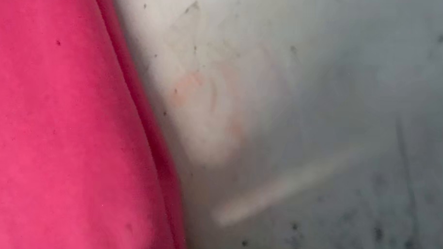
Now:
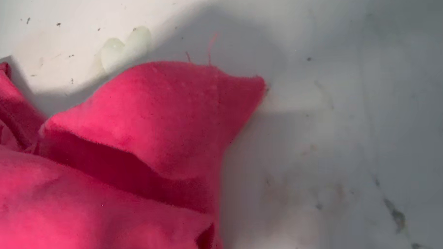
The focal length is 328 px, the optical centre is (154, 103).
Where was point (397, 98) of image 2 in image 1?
out of view
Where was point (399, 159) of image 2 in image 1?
out of view
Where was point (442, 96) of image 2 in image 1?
out of view
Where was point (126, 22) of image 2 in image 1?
out of view
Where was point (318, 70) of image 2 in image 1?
out of view
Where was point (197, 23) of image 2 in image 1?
out of view
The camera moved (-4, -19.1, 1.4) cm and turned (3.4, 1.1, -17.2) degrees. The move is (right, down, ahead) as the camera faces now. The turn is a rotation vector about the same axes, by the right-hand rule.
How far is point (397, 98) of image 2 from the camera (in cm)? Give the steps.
Same point in image 1: out of view, so can't triangulate
Estimated depth ~ 10.2 cm
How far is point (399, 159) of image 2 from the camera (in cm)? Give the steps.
Same point in image 1: out of view, so can't triangulate
Estimated depth ~ 9.9 cm
